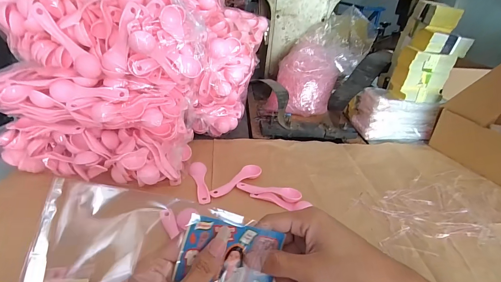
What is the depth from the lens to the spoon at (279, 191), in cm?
47.8
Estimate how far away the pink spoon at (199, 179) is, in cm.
49.2
